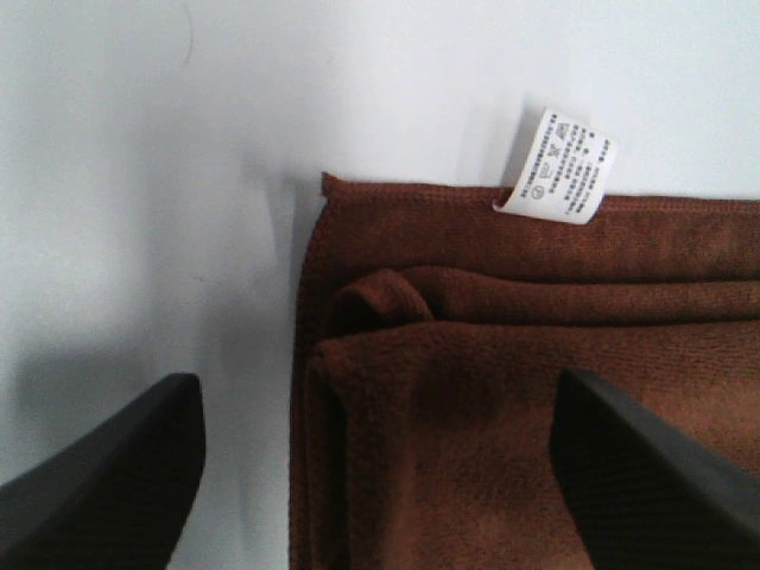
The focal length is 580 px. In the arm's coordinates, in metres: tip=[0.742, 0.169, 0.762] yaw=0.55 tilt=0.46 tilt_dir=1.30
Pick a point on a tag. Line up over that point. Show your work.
Tag: pixel (559, 165)
Going straight down, the gripper lands at: (333, 375)
Offset right in the picture ≈ 0.059 m
Offset up in the picture ≈ 0.056 m
Picture right, in the arm's axes = (cos(yaw), sin(yaw)) = (cos(0.55), sin(0.55)) = (0.853, 0.523)
Picture up, in the arm's axes = (-sin(yaw), cos(yaw)) = (-0.523, 0.853)
Move = offset right × picture right + offset up × picture up = 0.059 × (0.853, 0.523) + 0.056 × (-0.523, 0.853) = (0.021, 0.079) m
Goal = tip + move = (0.742, 0.169) + (0.021, 0.079) = (0.763, 0.248) m
Distance to move = √(0.021² + 0.079²) = 0.082 m
Lined up already (within 0.02 m)? 0.082 ≥ 0.02, so no
